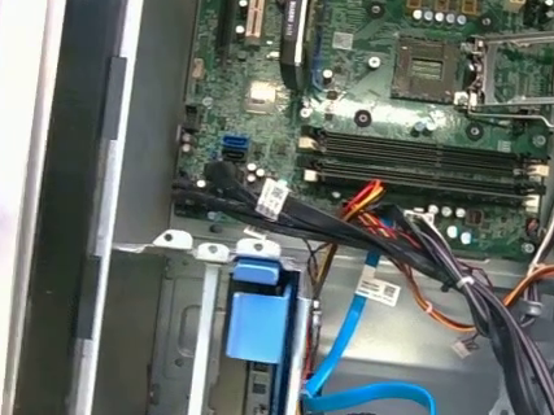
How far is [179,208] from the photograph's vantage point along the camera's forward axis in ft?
1.138

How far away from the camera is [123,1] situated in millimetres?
204

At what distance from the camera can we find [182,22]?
33.2cm

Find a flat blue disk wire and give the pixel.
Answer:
(380, 391)

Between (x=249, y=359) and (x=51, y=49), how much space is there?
0.294 m

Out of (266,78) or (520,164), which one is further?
(266,78)

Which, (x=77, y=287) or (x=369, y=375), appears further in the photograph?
(x=369, y=375)

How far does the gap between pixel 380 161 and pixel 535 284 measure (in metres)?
0.124

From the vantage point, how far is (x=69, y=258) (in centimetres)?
19.2

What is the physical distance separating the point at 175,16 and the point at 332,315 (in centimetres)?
21.5

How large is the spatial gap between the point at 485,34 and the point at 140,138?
23.7 centimetres

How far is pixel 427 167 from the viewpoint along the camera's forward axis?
333 mm

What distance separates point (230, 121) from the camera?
0.353 m

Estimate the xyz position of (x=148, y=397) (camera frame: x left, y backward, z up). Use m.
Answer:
(0.087, -0.347, -0.129)

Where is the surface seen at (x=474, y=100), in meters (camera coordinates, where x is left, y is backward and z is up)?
(-0.131, -0.339, 0.071)

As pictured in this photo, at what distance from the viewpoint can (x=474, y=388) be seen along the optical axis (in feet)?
1.117

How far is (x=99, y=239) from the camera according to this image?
19.8 cm
